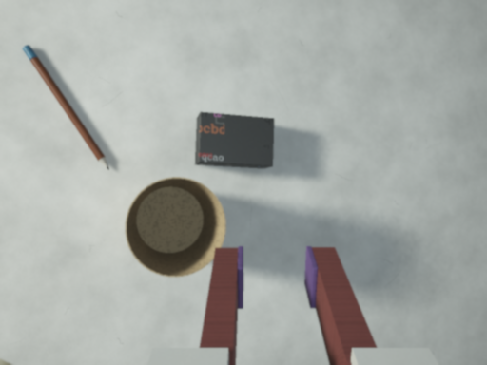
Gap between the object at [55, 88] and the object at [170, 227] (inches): 1.8
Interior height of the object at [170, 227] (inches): 4.2
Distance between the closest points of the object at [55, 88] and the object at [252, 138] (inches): 3.5
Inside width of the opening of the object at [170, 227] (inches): 3.1
